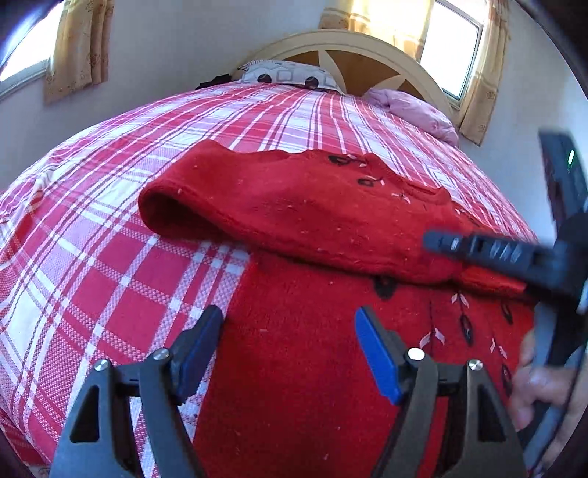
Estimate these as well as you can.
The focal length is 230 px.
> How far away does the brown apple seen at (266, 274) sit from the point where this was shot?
I can't answer that: there isn't a brown apple in the photo.
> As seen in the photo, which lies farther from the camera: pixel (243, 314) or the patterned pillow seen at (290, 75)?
The patterned pillow seen at (290, 75)
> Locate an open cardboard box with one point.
No open cardboard box in view, so I can't say.
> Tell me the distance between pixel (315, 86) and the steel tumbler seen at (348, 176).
I can't answer that: there isn't a steel tumbler in the photo.
